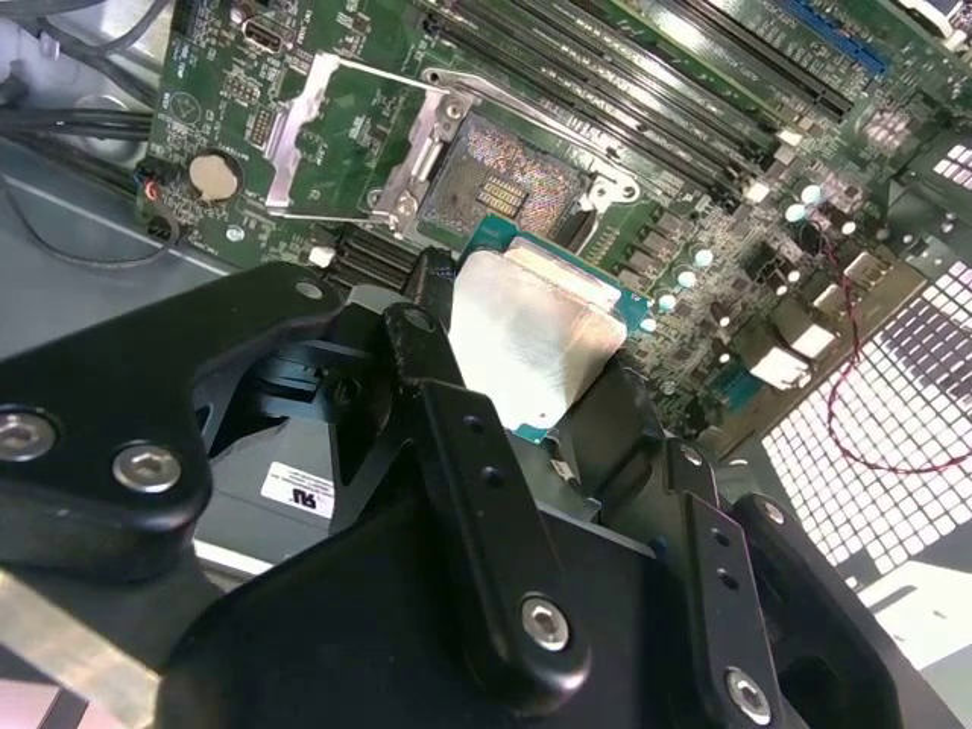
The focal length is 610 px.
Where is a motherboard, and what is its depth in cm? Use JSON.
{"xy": [710, 151], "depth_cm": 24.7}
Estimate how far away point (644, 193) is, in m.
0.260
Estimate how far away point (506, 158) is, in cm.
25.0
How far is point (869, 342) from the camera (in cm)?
25.8
